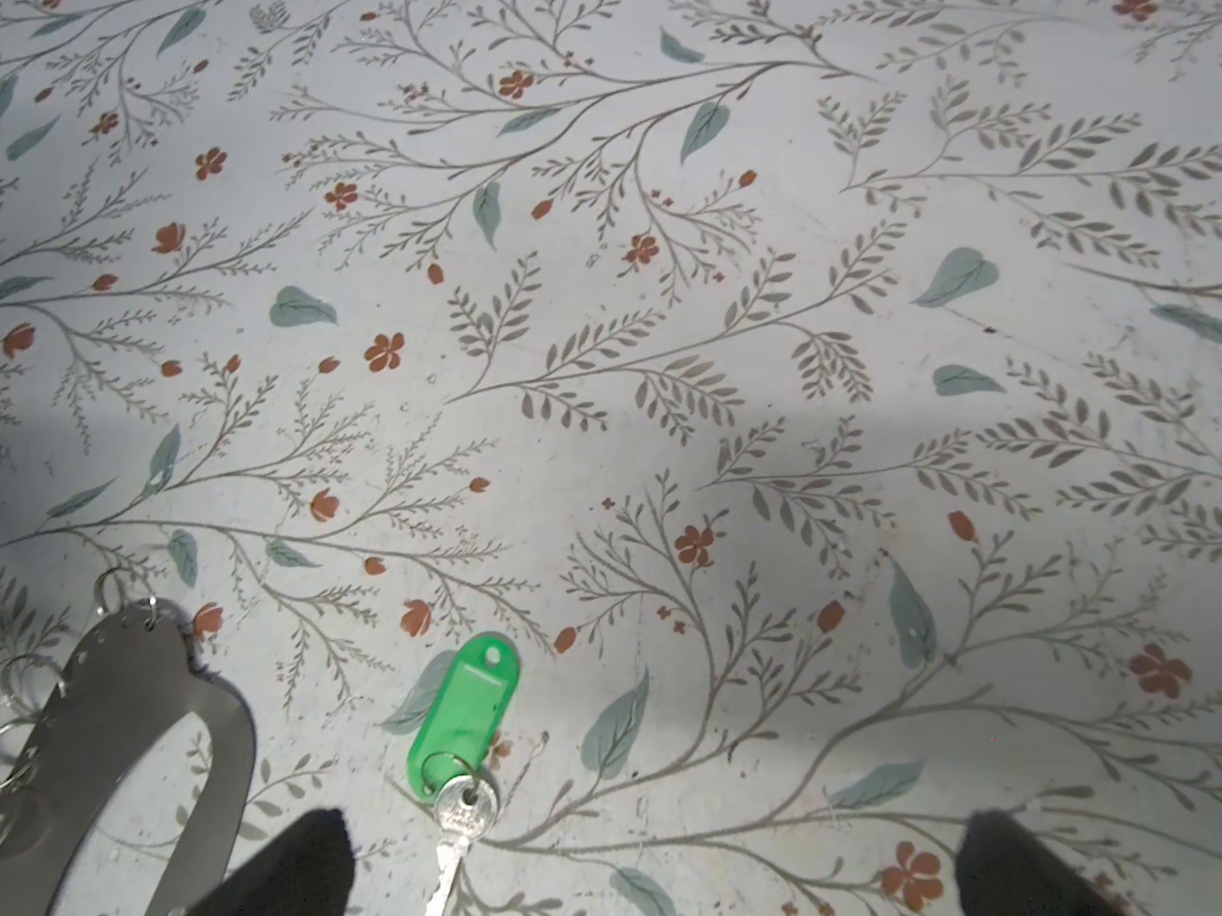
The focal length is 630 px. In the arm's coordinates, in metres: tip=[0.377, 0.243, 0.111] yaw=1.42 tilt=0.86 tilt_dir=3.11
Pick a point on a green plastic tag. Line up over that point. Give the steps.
Green plastic tag: pixel (479, 686)
Spot straight below the gripper: (694, 803)
Error right in the image ≈ -0.068 m
Error up in the image ≈ 0.032 m
Image right, in the arm's axes = (cos(yaw), sin(yaw)) = (cos(1.42), sin(1.42)) = (0.150, 0.989)
Image up, in the arm's axes = (-sin(yaw), cos(yaw)) = (-0.989, 0.150)
Move = error right × image right + error up × image up = -0.068 × (0.150, 0.989) + 0.032 × (-0.989, 0.150) = (-0.042, -0.062) m
Goal = tip + move = (0.377, 0.243) + (-0.042, -0.062) = (0.335, 0.181) m
Length of the move = √((-0.042)² + (-0.062)²) = 0.075 m
Already lined up (within 0.02 m)? 0.075 ≥ 0.02, so no
